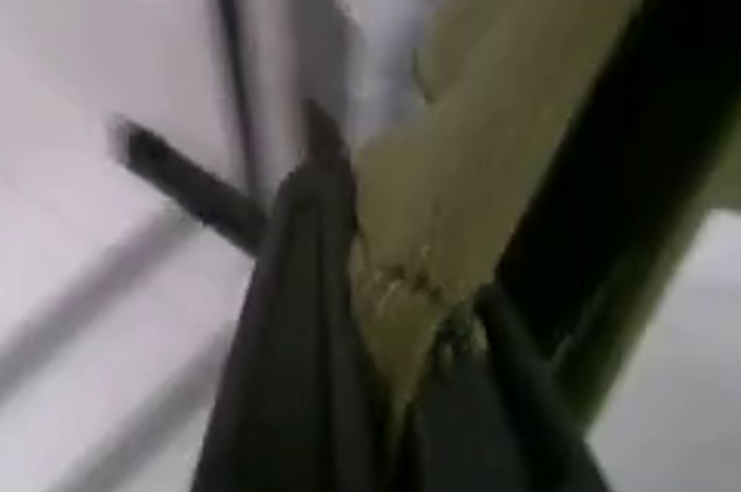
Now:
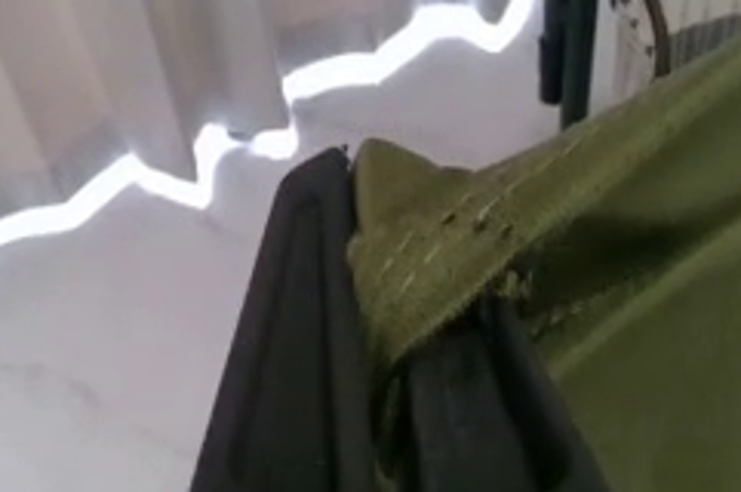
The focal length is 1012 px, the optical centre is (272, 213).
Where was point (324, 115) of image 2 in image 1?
out of view
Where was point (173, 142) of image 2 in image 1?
out of view
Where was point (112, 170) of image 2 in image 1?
out of view
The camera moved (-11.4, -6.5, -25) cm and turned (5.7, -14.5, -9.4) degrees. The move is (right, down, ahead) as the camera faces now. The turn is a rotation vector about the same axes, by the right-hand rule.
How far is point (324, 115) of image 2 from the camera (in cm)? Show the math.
Same point in image 1: out of view, so can't triangulate
Estimated depth ≈ 159.9 cm
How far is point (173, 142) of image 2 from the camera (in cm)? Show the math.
Same point in image 1: out of view, so can't triangulate
Estimated depth ≈ 149.6 cm
